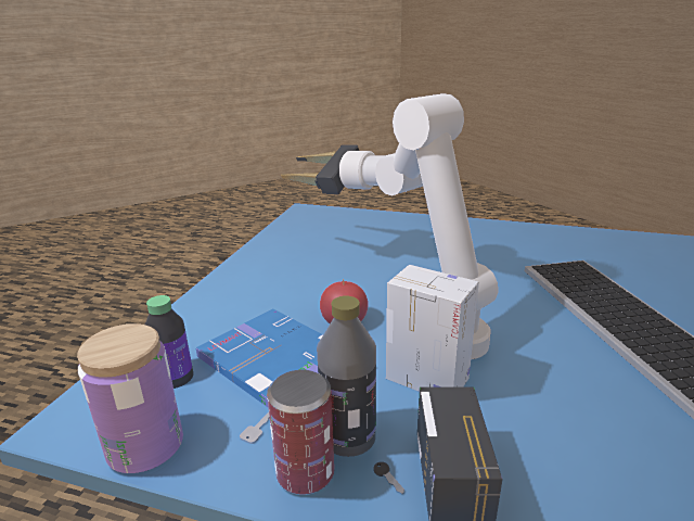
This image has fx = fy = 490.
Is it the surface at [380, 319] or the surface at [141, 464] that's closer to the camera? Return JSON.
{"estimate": "surface at [141, 464]"}
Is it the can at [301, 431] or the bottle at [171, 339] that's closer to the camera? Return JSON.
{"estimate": "can"}
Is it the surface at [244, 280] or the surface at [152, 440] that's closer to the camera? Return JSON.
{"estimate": "surface at [152, 440]"}
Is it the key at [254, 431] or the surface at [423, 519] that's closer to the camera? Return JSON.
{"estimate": "surface at [423, 519]"}
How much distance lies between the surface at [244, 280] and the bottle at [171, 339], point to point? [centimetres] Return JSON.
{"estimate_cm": 33}
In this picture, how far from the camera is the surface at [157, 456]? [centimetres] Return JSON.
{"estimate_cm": 56}
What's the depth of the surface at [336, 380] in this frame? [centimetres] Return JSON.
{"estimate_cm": 54}
